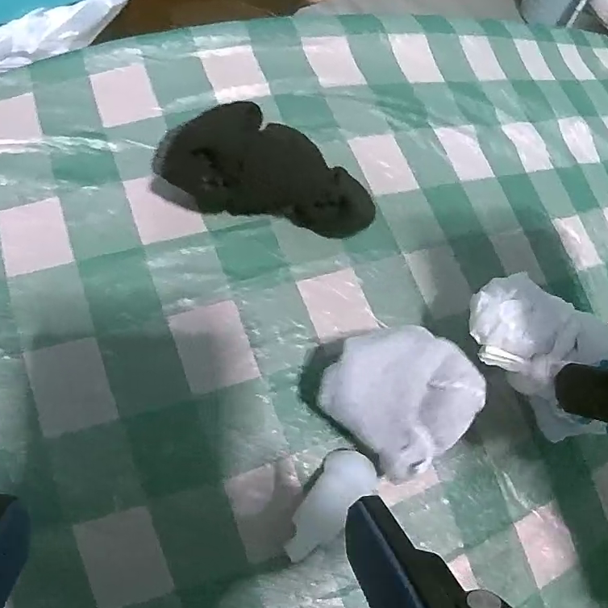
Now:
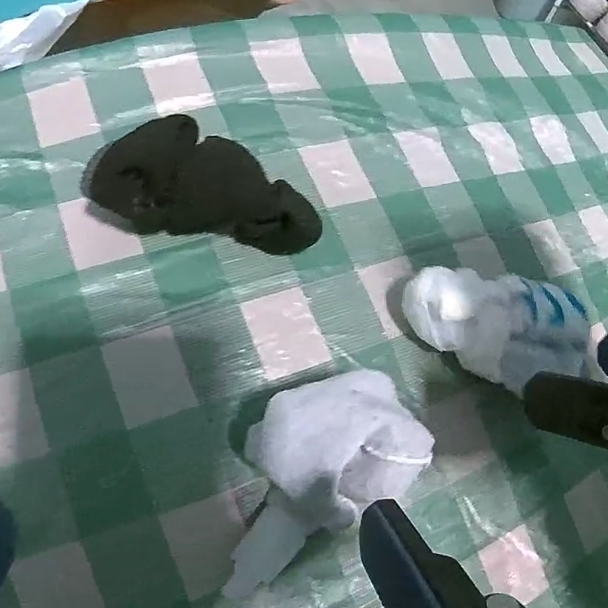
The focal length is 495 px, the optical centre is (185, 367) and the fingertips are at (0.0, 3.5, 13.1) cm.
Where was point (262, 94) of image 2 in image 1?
[313, 87]
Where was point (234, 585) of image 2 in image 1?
[293, 549]
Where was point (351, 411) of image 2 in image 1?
[407, 377]
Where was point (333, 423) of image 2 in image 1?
[390, 387]
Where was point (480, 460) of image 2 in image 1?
[516, 438]
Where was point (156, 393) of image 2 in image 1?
[220, 363]
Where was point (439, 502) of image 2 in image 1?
[479, 476]
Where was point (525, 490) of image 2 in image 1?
[556, 467]
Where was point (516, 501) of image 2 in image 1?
[548, 477]
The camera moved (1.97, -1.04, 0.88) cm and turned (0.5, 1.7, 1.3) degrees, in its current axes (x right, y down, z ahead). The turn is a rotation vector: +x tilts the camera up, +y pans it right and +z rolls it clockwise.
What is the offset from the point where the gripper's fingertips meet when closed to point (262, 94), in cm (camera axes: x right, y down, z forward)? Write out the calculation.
Same point in image 1: (313, 87)
Lens distortion: too large to triangulate
Estimated depth ≈ 22.7 cm
Right of the camera ≈ 4.0 cm
Down from the camera ≈ -14.2 cm
From the fingertips = (right, down, depth) − fingertips = (4.0, -14.2, 22.7) − (0.0, 3.5, 13.1) = (4.0, -17.7, 9.6) cm
Is that point where the fingertips would close? no
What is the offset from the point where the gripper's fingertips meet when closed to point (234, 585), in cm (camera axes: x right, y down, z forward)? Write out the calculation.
Same point in image 1: (293, 549)
Lens distortion: too large to triangulate
Estimated depth ≈ 17.3 cm
Right of the camera ≈ 1.8 cm
Down from the camera ≈ 8.2 cm
From the fingertips = (right, down, depth) − fingertips = (1.8, 8.2, 17.3) − (0.0, 3.5, 13.1) = (1.8, 4.7, 4.2) cm
Is that point where the fingertips would close? no
